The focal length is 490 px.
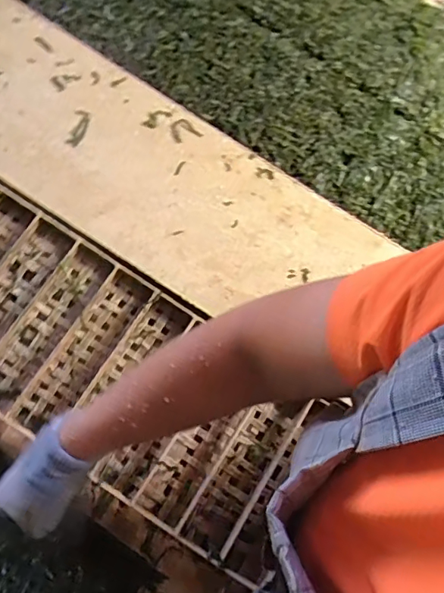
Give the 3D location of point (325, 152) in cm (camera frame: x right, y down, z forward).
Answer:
(15.1, -21.1, 74.1)

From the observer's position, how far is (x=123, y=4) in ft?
2.36

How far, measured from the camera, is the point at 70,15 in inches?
27.79

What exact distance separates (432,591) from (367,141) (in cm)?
67.0

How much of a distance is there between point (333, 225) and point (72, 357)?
39.7 cm

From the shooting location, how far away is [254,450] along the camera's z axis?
0.62 meters

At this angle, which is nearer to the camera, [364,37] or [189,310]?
[189,310]

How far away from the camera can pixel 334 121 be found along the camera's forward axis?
0.76 m

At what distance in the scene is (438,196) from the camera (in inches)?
29.71

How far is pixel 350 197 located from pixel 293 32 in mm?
279

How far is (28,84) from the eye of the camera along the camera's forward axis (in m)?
0.67

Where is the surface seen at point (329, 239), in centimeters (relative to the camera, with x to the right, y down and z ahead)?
(14.8, -7.9, 69.4)

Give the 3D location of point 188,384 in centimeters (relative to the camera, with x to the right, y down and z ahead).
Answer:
(-2.6, 6.7, 36.8)

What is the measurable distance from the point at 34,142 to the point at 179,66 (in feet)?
0.80

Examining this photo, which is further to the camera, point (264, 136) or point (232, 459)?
point (264, 136)

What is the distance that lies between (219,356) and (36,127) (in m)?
0.47

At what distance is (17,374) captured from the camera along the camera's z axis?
0.60m

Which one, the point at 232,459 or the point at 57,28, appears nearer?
the point at 232,459

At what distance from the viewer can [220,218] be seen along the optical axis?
2.197 ft

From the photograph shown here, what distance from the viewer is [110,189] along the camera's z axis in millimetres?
645

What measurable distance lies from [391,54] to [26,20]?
556mm

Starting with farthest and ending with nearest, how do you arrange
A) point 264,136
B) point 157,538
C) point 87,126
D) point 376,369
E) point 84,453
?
point 264,136, point 87,126, point 157,538, point 84,453, point 376,369

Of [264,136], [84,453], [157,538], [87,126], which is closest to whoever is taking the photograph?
[84,453]
